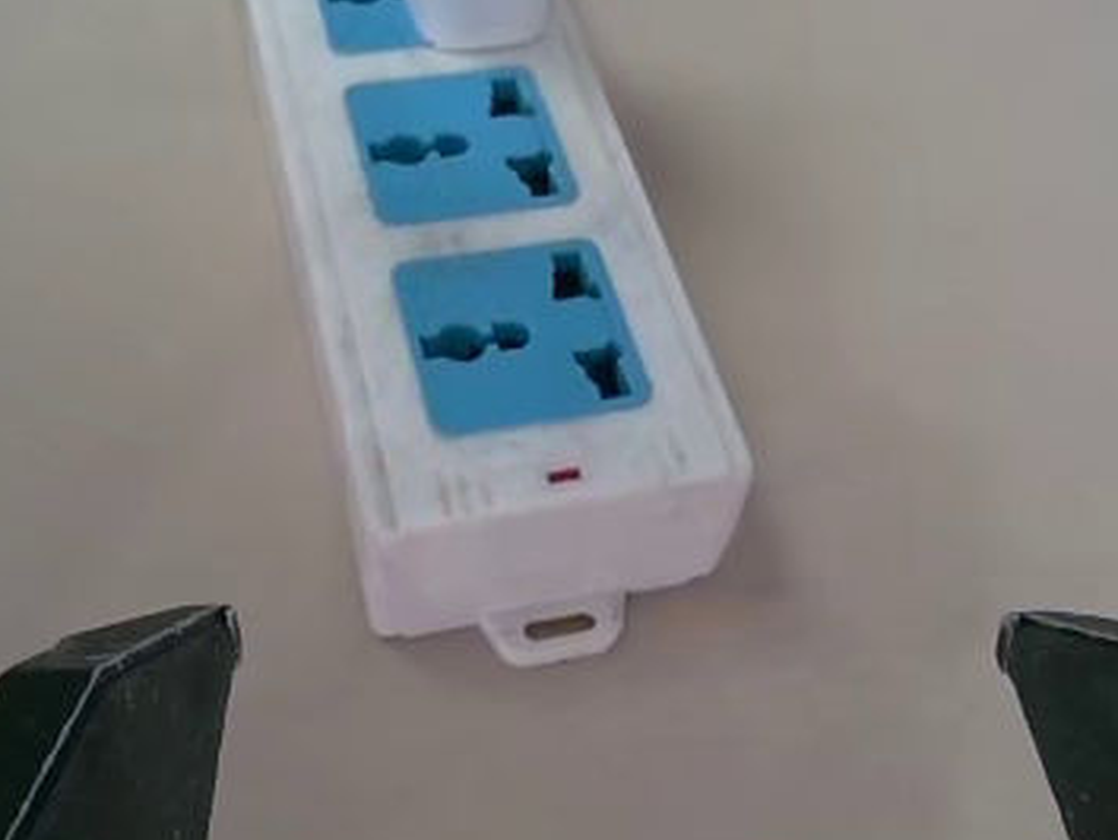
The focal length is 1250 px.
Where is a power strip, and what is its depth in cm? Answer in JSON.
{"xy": [546, 454], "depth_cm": 17.3}
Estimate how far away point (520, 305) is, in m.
0.187
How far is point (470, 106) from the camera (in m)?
0.210
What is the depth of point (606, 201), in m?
0.201
